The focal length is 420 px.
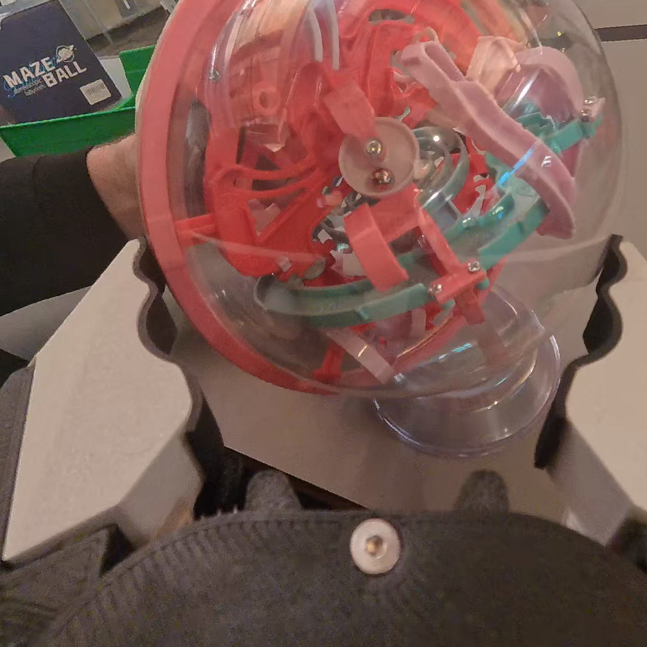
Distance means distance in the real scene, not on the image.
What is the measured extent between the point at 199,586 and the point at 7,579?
0.03 m

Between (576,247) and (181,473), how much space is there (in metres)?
0.10

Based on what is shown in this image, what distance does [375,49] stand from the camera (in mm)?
95

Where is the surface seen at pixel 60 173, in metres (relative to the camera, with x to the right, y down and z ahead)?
(-0.159, -0.096, 0.266)

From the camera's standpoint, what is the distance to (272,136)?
103 millimetres

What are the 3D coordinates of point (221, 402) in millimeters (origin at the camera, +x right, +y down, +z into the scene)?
(-60, 44, 275)

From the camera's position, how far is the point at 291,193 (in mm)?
106

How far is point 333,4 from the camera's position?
9.4 cm

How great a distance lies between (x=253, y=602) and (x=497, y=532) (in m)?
0.03

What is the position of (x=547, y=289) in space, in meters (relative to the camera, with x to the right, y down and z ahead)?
(0.060, -0.010, 0.104)

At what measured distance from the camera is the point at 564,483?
0.232ft

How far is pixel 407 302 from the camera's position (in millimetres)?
100

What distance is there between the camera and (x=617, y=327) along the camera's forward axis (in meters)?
0.08

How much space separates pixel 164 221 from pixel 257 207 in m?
0.03

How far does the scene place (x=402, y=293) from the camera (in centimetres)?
10.0

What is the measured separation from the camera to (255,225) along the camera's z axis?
11.0cm
